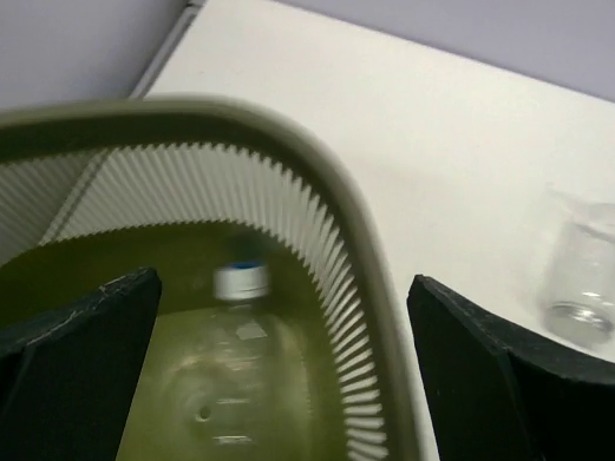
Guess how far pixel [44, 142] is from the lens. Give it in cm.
21.0 cm
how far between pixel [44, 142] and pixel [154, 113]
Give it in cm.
5.5 cm
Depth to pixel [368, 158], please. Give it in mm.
536 mm
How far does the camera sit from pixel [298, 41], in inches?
23.6 in
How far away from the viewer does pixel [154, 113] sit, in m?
0.203 m
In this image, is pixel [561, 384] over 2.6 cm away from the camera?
yes
